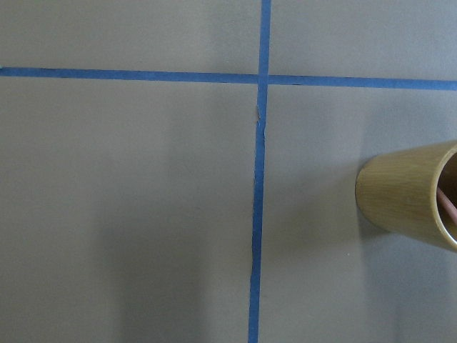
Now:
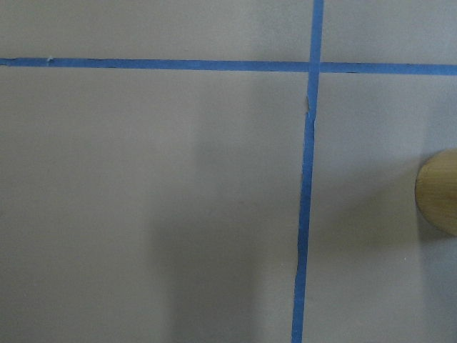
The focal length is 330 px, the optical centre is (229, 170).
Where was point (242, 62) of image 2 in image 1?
[195, 74]
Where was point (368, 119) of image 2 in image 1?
[313, 127]
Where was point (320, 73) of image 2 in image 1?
[269, 85]
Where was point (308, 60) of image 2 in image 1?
[257, 72]
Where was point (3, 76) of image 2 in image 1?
out of view
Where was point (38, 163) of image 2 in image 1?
out of view
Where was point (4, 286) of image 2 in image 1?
out of view
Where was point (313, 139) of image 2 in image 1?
[263, 146]
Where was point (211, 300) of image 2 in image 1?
[170, 304]
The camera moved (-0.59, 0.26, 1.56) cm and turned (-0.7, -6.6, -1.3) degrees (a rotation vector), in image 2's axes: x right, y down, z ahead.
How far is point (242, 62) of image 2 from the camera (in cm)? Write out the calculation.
Same point in image 1: (195, 74)
Lens distortion: small
With the camera's turn undone = (195, 74) rotated by (0.7, 6.6, 1.3) degrees = (235, 70)
Disparity in y = 70 − 62 = 8 px, too small to triangulate
Estimated depth ≈ 33.4 cm
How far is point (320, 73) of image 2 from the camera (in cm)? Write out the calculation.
Same point in image 1: (269, 85)
Lens distortion: small
With the camera's turn undone = (269, 85) rotated by (0.7, 6.6, 1.3) degrees = (311, 80)
Disparity in x = 311 − 320 = -9 px, too small to triangulate
Estimated depth ≈ 32.4 cm
